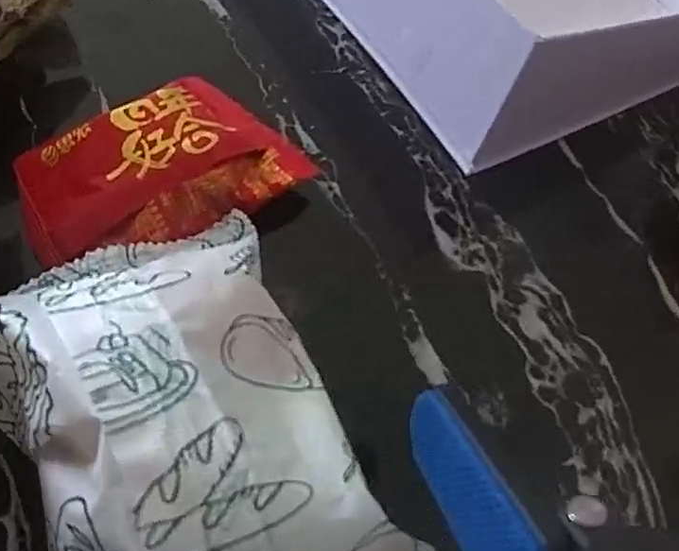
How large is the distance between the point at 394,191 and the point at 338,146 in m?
0.024

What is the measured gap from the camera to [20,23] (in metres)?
0.151

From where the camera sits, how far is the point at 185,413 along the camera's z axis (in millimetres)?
89

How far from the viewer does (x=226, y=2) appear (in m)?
0.212

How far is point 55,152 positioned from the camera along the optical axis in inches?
5.62

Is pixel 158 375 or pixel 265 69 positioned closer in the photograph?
pixel 158 375

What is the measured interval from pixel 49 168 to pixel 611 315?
0.592 ft

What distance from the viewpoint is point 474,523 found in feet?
0.298

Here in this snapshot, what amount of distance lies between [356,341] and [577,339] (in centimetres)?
7.4

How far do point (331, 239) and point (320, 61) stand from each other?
76 millimetres

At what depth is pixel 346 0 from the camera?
0.684ft

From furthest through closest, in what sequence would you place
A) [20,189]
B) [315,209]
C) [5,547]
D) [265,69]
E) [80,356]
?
1. [265,69]
2. [315,209]
3. [20,189]
4. [5,547]
5. [80,356]

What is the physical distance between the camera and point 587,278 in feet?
0.608

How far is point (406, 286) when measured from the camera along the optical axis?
0.169 m

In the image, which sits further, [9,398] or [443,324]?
[443,324]

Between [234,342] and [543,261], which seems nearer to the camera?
[234,342]

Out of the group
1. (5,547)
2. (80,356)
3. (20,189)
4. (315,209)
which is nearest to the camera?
(80,356)

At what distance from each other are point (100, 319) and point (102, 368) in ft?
0.034

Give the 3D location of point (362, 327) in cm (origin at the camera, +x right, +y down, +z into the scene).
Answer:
(0.7, 1.4, 16.0)

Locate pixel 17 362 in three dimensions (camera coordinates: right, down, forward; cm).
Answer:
(-5.5, 1.6, 8.9)

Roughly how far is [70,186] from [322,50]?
0.113m

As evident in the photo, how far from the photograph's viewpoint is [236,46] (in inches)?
7.89

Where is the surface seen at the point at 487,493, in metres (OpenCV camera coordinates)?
(0.025, 0.035, 0.087)
